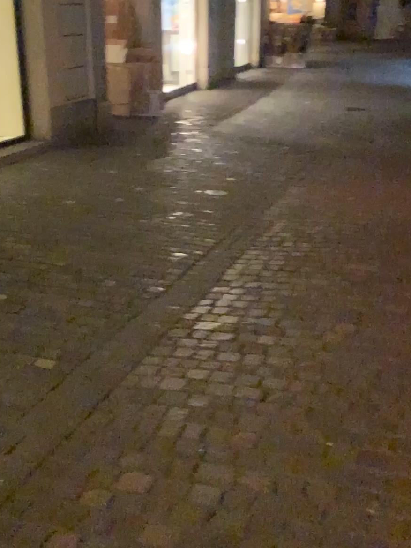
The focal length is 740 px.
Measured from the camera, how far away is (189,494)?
2.36 m

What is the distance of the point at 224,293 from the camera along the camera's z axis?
13.5 feet

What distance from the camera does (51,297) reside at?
13.4 ft

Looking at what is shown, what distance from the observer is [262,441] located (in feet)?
8.68

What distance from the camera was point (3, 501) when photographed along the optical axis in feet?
7.78

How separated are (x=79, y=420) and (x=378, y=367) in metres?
1.26

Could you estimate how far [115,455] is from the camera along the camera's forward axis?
2604 millimetres

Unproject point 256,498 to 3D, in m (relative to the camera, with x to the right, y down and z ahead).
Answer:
(0.16, 0.69, 2.34)

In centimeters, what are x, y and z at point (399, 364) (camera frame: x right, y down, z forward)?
(83, 38, 321)

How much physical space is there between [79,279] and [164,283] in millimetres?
500

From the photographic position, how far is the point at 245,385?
307 cm

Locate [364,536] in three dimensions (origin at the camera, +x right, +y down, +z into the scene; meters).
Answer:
(0.45, 0.74, 2.15)

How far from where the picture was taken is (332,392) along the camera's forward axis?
9.77ft

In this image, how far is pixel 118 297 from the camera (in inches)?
161
